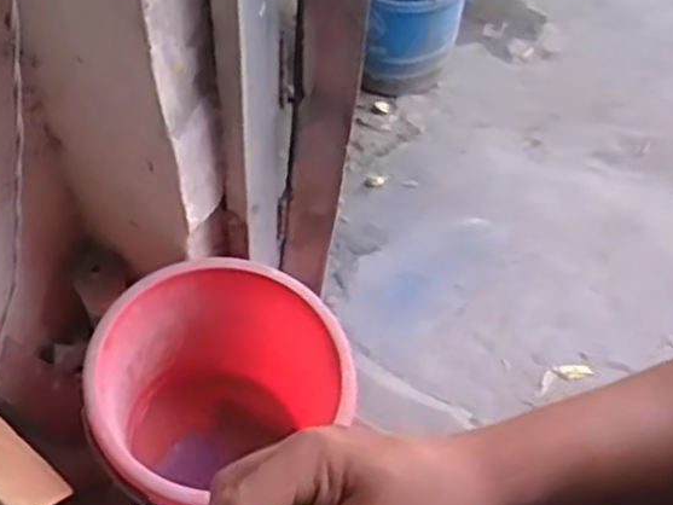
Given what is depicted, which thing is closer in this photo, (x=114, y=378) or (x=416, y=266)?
(x=114, y=378)

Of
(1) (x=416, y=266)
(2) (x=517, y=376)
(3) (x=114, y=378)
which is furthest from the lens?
(1) (x=416, y=266)

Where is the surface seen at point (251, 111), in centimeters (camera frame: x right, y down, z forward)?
(-11.0, -17.3, 109.6)

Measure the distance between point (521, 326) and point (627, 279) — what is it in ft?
1.16

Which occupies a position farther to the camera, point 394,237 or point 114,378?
point 394,237

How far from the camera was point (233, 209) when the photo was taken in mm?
1207

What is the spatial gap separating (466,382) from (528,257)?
15.61 inches

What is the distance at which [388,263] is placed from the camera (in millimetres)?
1792

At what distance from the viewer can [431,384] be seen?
1528 mm

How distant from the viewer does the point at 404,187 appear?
2.02 m

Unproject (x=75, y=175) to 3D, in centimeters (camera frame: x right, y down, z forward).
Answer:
(-38.6, -11.2, 123.5)

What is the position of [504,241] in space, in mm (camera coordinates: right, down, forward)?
(345, -15, 1873)

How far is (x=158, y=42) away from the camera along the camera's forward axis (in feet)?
2.99

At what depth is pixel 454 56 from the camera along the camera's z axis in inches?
88.09

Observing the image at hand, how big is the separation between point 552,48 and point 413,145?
537 mm

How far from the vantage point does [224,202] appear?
47.37 inches

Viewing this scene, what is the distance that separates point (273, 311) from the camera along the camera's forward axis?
126.5 cm

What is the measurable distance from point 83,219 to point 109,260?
0.08m

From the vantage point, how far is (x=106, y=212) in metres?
1.27

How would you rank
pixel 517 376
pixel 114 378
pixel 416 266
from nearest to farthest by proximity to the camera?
pixel 114 378, pixel 517 376, pixel 416 266

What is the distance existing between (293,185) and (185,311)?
0.25 m

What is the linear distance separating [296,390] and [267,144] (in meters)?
0.42

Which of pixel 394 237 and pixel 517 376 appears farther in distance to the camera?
pixel 394 237
